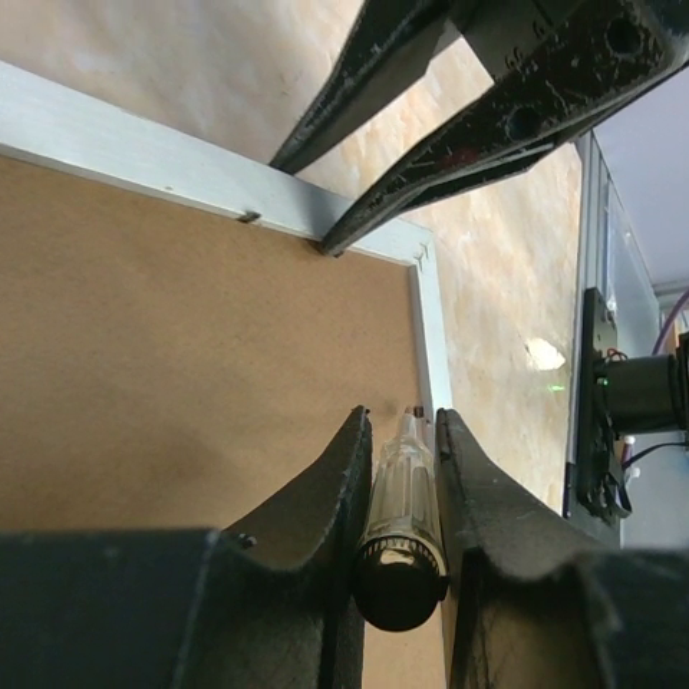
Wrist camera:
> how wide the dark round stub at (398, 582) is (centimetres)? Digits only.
1.3
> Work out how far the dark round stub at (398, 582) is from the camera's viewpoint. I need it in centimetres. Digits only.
8.7
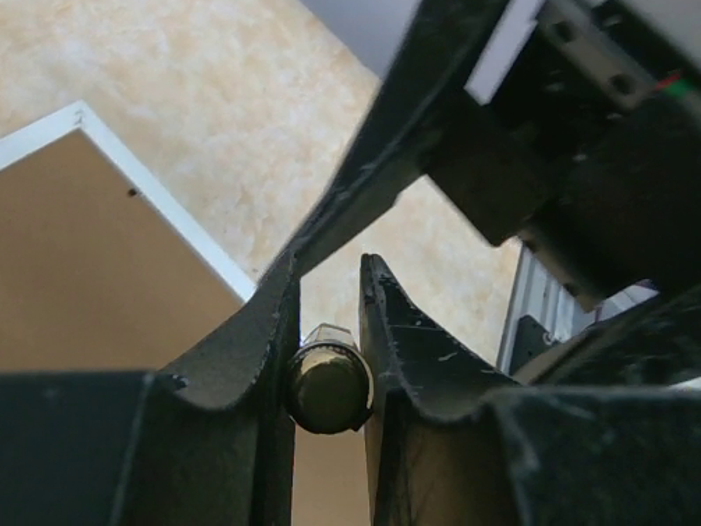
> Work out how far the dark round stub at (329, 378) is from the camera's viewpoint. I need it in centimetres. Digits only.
9.8
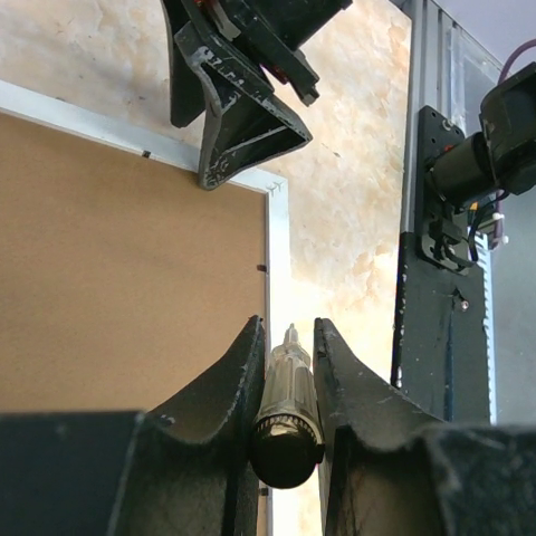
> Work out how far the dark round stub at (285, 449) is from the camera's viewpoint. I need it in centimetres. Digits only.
8.8
